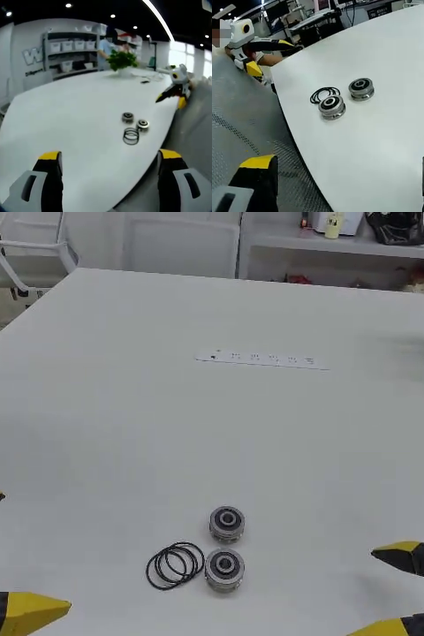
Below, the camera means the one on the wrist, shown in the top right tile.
| the wheels seen at (331, 106) depth from viewpoint | 22.4 centimetres |
| distance from camera to point (238, 129) | 21.2 centimetres |
| point (376, 60) camera range | 31.9 centimetres |
| real distance point (356, 43) to the wheels seen at (331, 106) | 32.9 centimetres |
